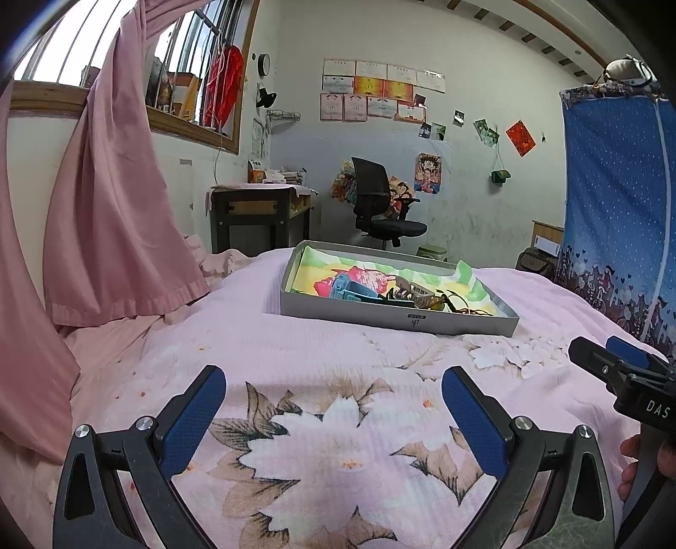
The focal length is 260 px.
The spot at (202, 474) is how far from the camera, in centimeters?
10.3 cm.
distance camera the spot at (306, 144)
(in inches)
I'd say 78.8 in.
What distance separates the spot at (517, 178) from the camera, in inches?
I'd say 79.2 in.
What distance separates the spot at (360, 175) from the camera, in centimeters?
Its depth is about 180.4 cm.
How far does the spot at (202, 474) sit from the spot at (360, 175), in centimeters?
About 198.6 cm.
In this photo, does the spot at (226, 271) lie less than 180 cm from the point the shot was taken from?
yes
